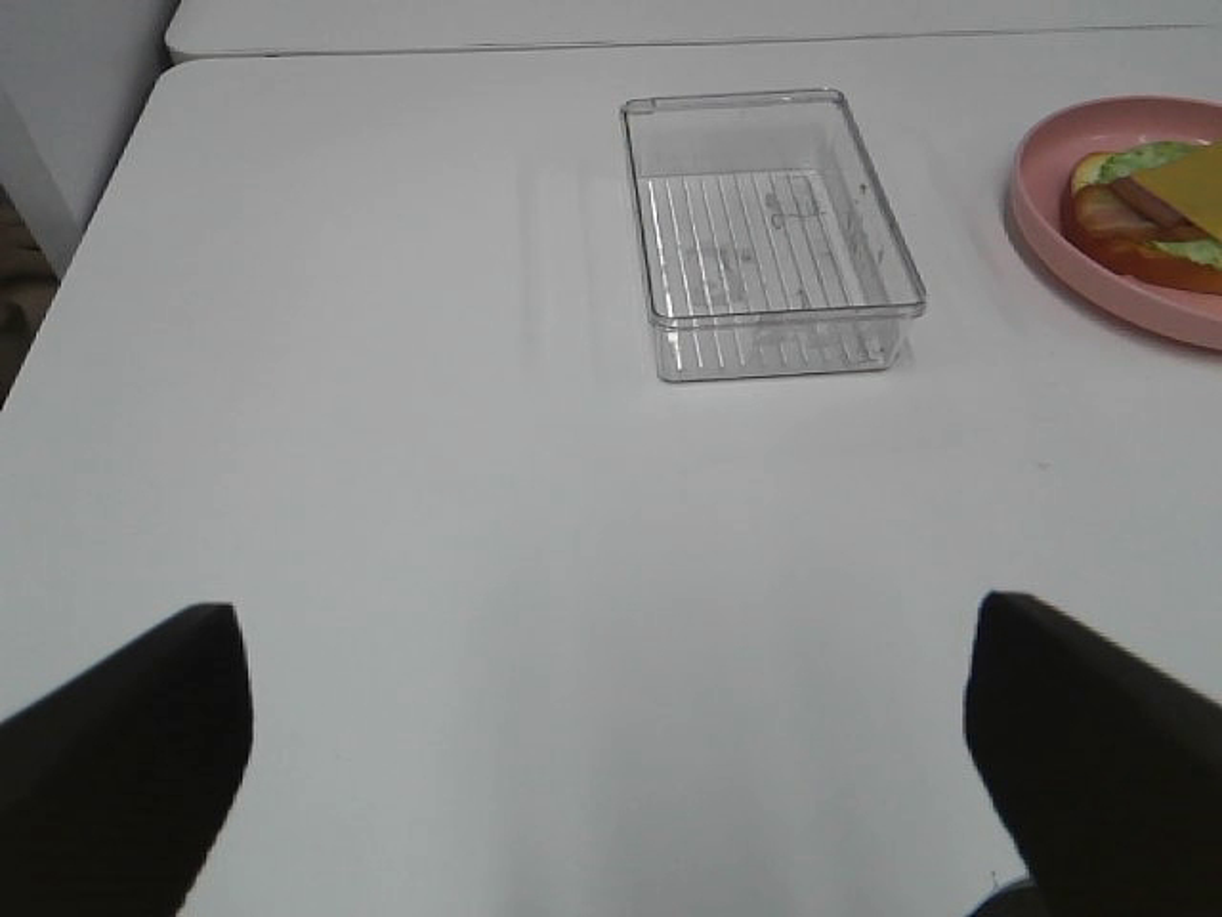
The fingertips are 24.3 cm off the table.
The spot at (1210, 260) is 3.0 cm above the table.
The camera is 35.6 cm above the table.
